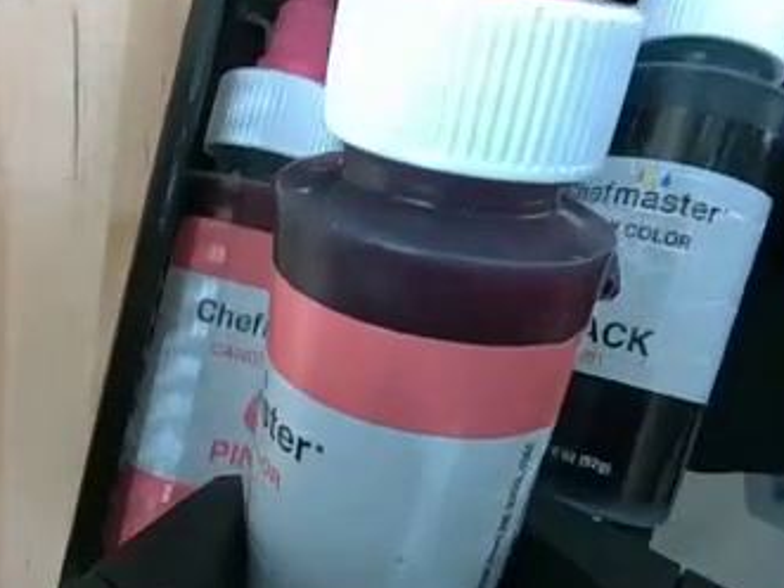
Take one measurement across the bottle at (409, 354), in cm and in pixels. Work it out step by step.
True size ≈ 2.9 cm
Endpoints: (268, 337), (569, 374)
Size in the image = √((569 − 268)² + (374 − 337)²) = 303 px
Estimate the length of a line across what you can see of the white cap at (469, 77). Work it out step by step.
True size ≈ 2.5 cm
Endpoints: (333, 57), (621, 100)
Size in the image = √((621 − 333)² + (100 − 57)²) = 291 px
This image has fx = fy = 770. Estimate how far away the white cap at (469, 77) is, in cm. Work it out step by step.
Distance from the camera = focal length × true size / size in the image = 770 × 2.5 / 291 = 6.6 cm
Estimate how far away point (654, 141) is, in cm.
12.2
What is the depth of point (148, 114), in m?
0.155
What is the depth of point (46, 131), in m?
0.148
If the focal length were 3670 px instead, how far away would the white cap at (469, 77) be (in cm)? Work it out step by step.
Distance from the camera = focal length × true size / size in the image = 3670 × 2.5 / 291 = 31.5 cm
